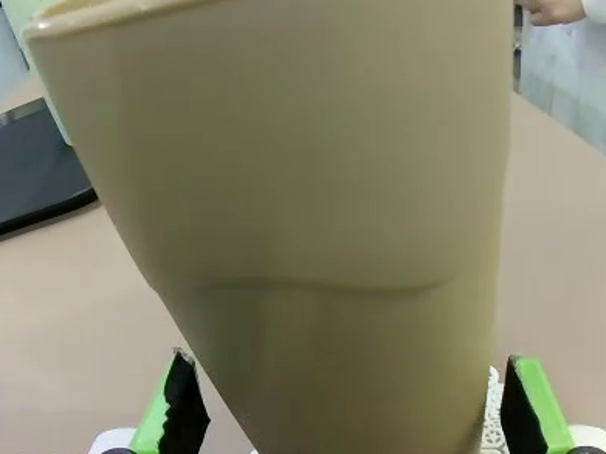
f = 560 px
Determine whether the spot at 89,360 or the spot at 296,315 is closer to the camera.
spot at 296,315
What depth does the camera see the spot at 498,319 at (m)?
0.220
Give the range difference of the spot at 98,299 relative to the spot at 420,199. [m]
0.221
